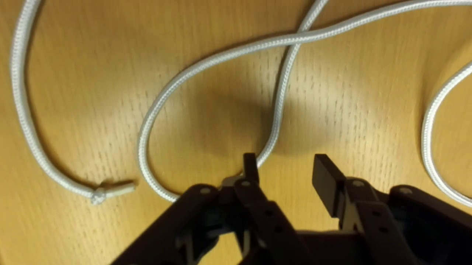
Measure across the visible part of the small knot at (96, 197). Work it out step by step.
Actual size ≈ 1.3 cm
Edges: (91, 203), (104, 190)
Apparent size = √((104 − 91)² + (203 − 190)²) = 18 px
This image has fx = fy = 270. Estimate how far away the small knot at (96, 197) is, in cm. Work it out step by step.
Depth = focal length × actual size / apparent size = 270 × 1.3 / 18 = 19.5 cm
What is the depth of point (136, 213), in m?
0.207
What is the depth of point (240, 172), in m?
0.203
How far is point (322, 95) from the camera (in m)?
0.188
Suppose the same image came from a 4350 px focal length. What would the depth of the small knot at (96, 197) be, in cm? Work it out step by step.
Depth = focal length × actual size / apparent size = 4350 × 1.3 / 18 = 314.2 cm
